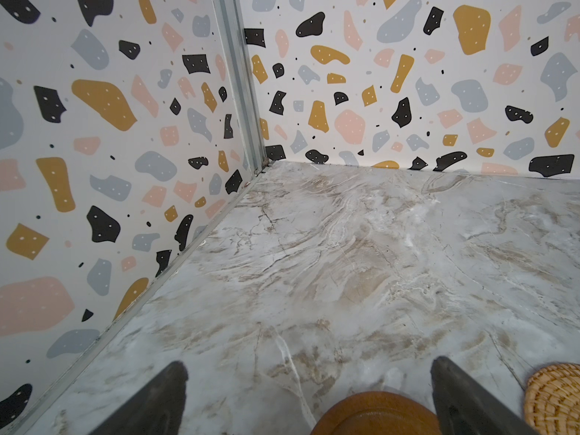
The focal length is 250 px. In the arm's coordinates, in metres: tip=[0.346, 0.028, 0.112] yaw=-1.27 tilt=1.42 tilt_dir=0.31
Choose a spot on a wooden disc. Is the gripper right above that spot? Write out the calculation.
Wooden disc: at (375, 419)
Spot straight below the gripper: below the picture
Gap right in the picture: about 0.038 m
Gap up in the picture: about 0.018 m
Picture right, in the arm's axes = (cos(yaw), sin(yaw)) = (cos(-1.27), sin(-1.27)) = (0.296, -0.955)
Picture up, in the arm's axes = (-sin(yaw), cos(yaw)) = (0.955, 0.296)
Move = gap right * picture right + gap up * picture up = 0.038 * (0.296, -0.955) + 0.018 * (0.955, 0.296) = (0.028, -0.031) m
New position = tip + move = (0.346, 0.028) + (0.028, -0.031) = (0.374, -0.003) m
Length of the move = sqrt(0.028^2 + (-0.031)^2) = 0.042 m
Lined up (within 0.02 m)? 0.042 >= 0.02, so no
